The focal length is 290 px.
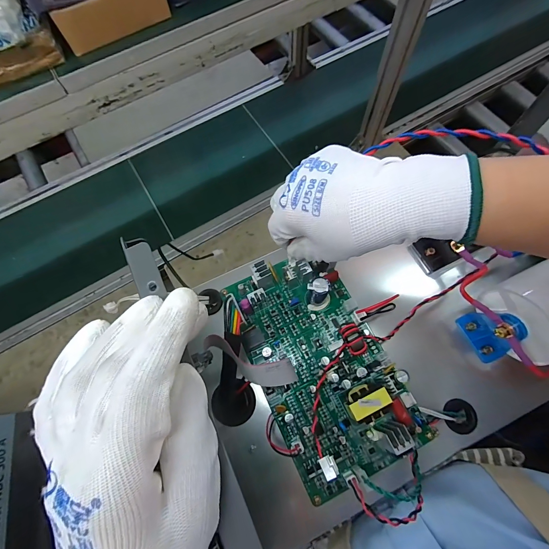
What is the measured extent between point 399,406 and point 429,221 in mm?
159

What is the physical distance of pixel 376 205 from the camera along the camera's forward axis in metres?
0.19

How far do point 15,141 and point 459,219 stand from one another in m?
0.50

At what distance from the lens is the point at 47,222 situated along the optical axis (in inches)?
33.08

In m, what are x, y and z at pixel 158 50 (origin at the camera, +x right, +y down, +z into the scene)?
(-0.150, -0.288, 0.385)

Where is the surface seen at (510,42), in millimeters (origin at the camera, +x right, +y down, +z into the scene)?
(895, -877, 1122)

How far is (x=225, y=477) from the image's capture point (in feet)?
0.46

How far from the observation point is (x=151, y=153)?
0.84 meters

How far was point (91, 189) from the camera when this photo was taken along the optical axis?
0.82 metres

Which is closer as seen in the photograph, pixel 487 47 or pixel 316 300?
pixel 316 300

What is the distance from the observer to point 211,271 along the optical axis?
2.251ft

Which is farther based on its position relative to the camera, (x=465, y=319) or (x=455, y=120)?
(x=455, y=120)

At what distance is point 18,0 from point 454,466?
0.65m

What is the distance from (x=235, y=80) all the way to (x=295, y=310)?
996 millimetres

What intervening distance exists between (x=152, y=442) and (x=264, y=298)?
0.631 ft

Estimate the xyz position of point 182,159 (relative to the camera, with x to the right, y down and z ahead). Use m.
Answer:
(-0.261, -0.325, 0.841)

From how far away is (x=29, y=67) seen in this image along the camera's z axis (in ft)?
1.13

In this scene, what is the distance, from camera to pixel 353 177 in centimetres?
19.8

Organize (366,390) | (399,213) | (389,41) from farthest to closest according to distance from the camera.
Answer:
(389,41) > (366,390) > (399,213)

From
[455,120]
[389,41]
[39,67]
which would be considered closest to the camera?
[39,67]

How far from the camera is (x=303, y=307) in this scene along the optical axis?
0.29m

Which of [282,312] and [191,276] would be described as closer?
[282,312]

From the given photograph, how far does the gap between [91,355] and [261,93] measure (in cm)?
95.3
